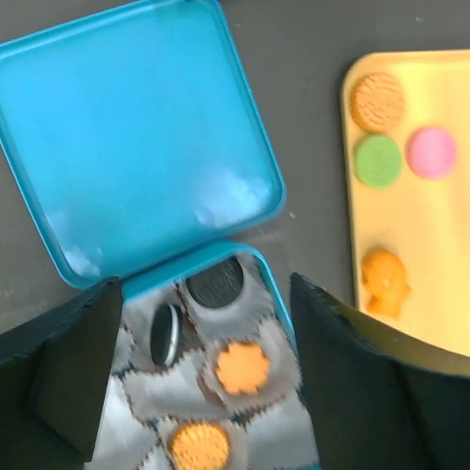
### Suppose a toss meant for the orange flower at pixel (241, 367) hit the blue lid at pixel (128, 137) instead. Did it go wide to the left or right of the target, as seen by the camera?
Left.

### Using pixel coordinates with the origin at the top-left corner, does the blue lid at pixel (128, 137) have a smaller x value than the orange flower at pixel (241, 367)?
Yes.

